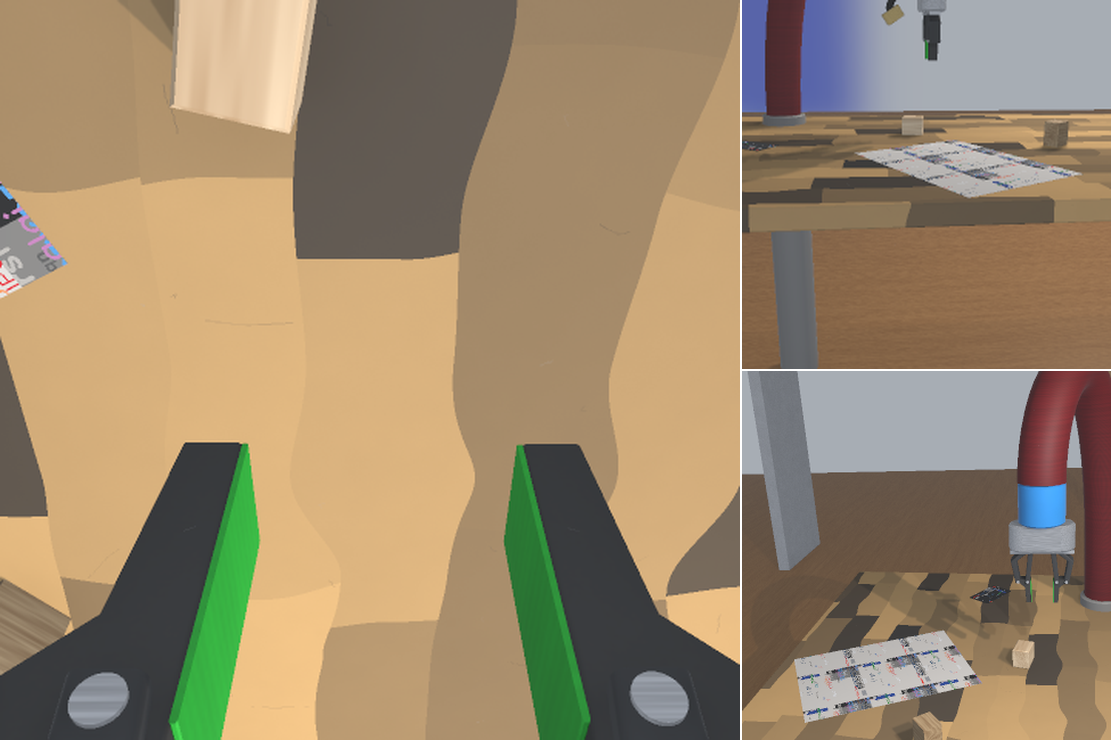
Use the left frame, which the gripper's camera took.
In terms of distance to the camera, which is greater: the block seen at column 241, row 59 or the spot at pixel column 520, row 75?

It's the spot at pixel column 520, row 75.

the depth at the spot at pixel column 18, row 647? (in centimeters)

Roughly 30.2 centimeters.

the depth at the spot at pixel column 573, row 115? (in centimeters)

20.4 centimeters or so.

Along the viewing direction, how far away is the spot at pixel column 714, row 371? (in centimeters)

Around 25.1 centimeters.

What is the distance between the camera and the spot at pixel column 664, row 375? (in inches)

The spot at pixel column 664, row 375 sits about 10.0 inches away.

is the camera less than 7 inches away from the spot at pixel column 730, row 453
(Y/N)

N

